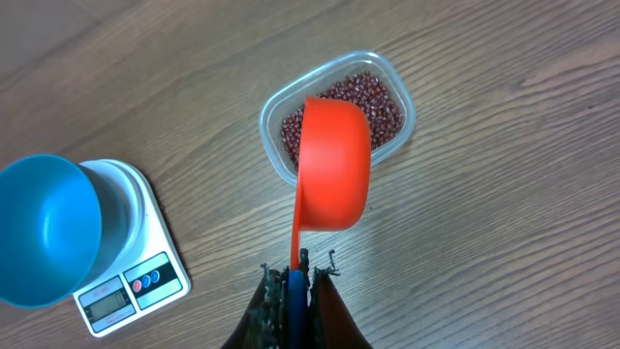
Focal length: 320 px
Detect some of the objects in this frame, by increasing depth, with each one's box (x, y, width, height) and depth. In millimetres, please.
1. clear plastic container: [259, 50, 157, 135], 355 mm
2. dark red beans: [281, 71, 122, 98], 356 mm
3. white kitchen scale: [73, 159, 118, 178], 403 mm
4. blue bowl: [0, 155, 127, 152], 411 mm

